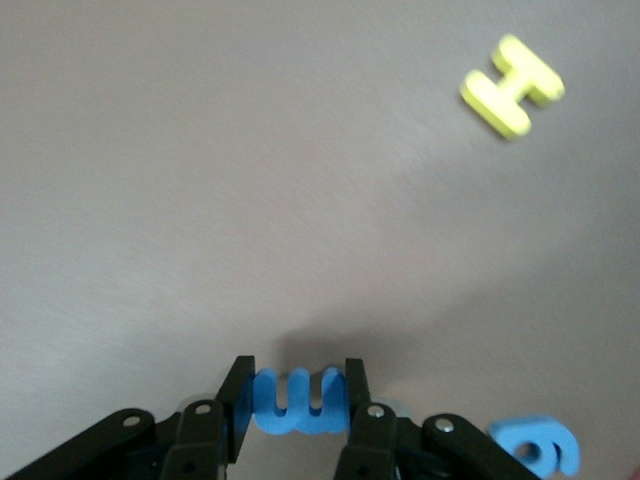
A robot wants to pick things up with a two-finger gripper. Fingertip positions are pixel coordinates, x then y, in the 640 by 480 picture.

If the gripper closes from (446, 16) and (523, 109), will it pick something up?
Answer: No

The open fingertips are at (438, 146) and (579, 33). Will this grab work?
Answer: Yes

